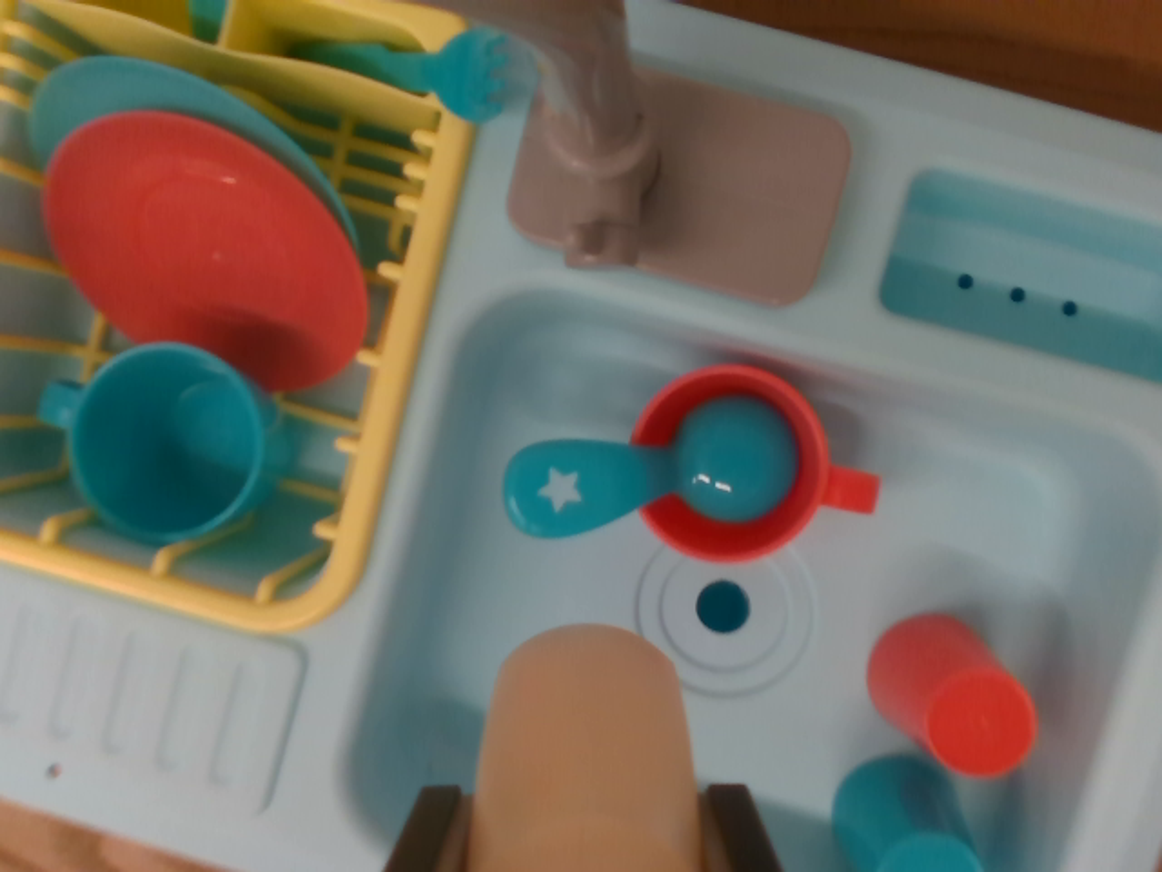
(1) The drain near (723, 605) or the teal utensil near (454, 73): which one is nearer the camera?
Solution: The teal utensil, it seems.
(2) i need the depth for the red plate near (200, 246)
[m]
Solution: Roughly 0.340 meters.
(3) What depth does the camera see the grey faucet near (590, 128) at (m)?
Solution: Approximately 0.231 meters.
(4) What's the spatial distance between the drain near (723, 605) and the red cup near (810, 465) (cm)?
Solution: 6.5 centimeters
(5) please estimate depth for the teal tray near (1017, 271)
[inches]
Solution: Somewhere near 13.4 inches.
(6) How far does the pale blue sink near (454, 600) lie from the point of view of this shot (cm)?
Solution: Its depth is about 37.0 centimeters.
